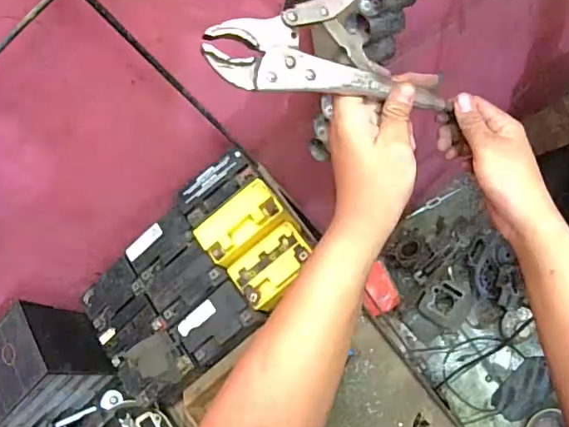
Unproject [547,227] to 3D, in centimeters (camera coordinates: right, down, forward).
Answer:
(21.0, 0.8, 37.4)

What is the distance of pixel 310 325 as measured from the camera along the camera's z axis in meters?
0.368

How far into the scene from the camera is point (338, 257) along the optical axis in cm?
38.4

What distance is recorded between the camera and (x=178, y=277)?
0.722 meters

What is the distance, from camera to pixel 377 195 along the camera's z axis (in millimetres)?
383

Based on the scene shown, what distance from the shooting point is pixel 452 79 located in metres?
0.958

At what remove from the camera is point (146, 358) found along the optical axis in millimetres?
687

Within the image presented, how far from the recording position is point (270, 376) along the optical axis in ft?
1.177

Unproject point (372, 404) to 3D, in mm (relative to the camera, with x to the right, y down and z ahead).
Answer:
(122, 270, 686)

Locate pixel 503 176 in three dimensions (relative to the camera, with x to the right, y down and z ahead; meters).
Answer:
(0.176, -0.032, 0.390)

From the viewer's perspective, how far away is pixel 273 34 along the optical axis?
363 millimetres

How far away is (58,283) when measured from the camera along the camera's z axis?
75.1cm
